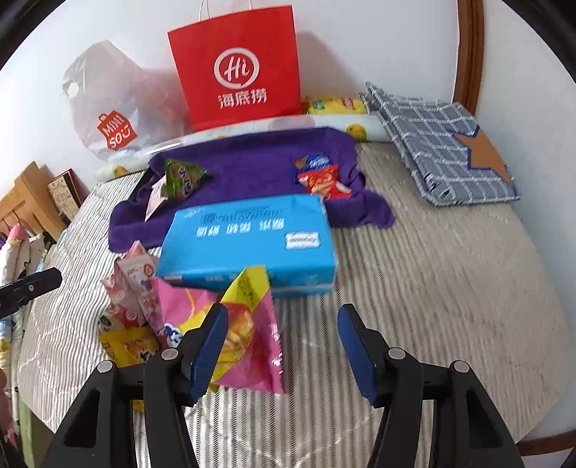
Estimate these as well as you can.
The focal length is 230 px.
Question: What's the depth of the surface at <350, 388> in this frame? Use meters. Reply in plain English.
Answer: 0.156 meters.

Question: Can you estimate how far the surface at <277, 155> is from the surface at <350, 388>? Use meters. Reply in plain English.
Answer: Around 0.352 meters.

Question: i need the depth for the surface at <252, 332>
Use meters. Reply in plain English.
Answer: Roughly 0.153 meters.

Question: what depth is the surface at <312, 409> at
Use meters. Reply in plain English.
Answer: The surface at <312, 409> sits about 0.147 meters away.

